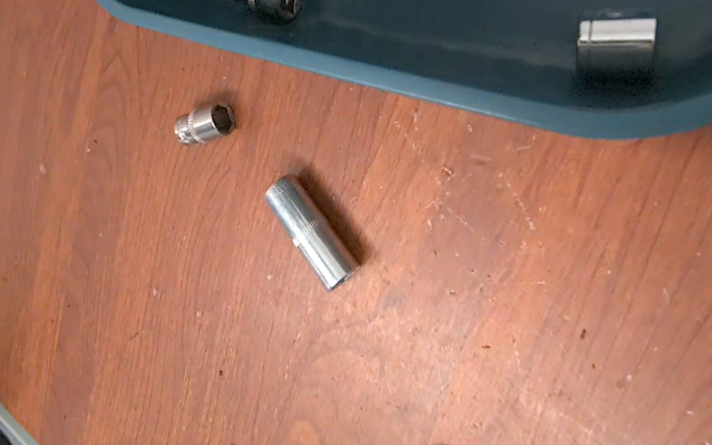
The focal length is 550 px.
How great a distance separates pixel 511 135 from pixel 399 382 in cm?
10.4

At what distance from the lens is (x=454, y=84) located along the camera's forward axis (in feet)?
0.44

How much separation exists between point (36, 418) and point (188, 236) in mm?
189

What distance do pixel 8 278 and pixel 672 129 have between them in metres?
0.39

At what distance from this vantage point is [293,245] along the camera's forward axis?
24.5 cm

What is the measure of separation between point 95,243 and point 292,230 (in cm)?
15.0

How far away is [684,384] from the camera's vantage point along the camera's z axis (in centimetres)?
18.0

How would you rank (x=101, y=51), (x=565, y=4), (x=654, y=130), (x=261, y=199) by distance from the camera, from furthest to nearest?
(x=101, y=51) → (x=261, y=199) → (x=565, y=4) → (x=654, y=130)

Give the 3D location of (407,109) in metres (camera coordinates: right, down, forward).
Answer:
(0.019, -0.042, 0.210)

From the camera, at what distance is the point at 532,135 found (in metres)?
0.19

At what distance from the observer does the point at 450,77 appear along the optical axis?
140 mm

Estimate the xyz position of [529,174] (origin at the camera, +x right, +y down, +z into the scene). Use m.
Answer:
(0.060, -0.016, 0.192)

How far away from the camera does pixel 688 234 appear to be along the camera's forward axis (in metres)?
0.17

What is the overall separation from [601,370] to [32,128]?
0.33 m

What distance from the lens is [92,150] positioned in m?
0.30

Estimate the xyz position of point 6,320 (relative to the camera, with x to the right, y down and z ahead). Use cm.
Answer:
(-23.3, 5.9, 36.4)

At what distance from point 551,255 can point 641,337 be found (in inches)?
1.42

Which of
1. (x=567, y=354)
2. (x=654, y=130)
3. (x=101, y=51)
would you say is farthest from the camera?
(x=101, y=51)

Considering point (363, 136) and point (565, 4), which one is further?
point (363, 136)

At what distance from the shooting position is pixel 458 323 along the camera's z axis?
213 millimetres

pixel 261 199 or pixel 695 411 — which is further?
pixel 261 199

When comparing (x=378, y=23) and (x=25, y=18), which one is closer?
(x=378, y=23)

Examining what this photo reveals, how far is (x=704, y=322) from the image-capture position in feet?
0.57
